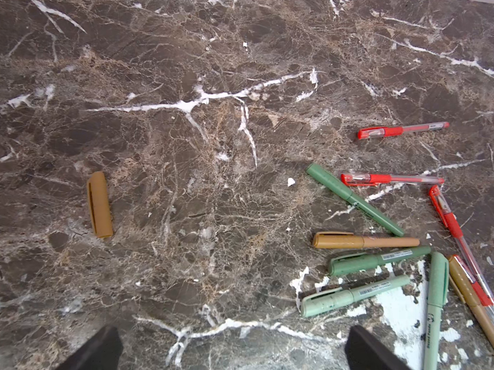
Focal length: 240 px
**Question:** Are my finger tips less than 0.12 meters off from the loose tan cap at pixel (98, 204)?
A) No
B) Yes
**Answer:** A

